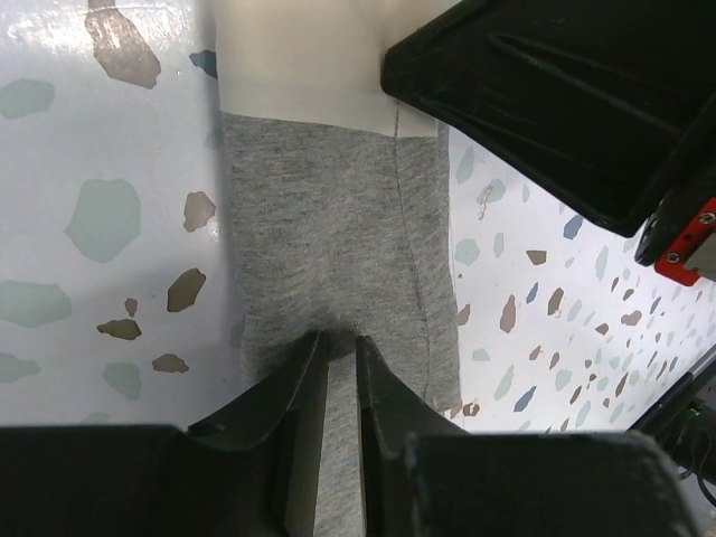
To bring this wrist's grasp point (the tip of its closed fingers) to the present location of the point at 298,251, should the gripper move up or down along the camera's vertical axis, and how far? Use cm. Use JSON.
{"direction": "up", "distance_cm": 3.0}

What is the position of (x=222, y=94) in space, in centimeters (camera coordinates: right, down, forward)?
(-3.7, -4.5, 11.1)

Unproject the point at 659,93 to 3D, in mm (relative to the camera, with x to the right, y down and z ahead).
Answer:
(59, -36, 87)

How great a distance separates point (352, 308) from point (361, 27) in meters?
0.09

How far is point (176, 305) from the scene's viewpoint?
12.3 cm

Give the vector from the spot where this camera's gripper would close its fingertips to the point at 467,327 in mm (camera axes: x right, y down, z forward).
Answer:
(55, 1, 53)

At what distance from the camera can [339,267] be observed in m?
0.14

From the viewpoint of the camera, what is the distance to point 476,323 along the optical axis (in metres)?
0.20

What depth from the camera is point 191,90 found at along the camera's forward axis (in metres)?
0.11

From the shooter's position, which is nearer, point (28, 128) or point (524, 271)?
point (28, 128)

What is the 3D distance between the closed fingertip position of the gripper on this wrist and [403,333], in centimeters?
2.7

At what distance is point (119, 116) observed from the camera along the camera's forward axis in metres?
0.10

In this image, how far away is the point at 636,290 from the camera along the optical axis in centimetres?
29.4

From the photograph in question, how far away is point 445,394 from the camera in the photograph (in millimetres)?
188

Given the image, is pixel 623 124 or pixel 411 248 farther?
pixel 411 248

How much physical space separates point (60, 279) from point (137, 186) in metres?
0.03

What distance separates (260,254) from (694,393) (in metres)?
0.47

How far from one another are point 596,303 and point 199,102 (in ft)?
0.82

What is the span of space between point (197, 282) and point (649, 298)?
0.31m

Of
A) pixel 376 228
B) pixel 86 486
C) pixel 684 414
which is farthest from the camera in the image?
pixel 684 414

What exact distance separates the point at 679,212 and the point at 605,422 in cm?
31.5

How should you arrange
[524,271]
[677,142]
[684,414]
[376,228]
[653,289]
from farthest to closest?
[684,414] > [653,289] > [524,271] > [376,228] > [677,142]

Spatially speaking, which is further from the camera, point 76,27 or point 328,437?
point 328,437

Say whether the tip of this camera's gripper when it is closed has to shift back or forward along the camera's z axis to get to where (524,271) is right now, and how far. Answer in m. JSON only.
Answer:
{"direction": "forward", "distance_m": 0.065}

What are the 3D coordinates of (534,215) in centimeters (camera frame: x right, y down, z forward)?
(7.9, -2.7, 20.5)

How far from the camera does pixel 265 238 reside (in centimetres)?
12.1

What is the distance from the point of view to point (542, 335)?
241mm
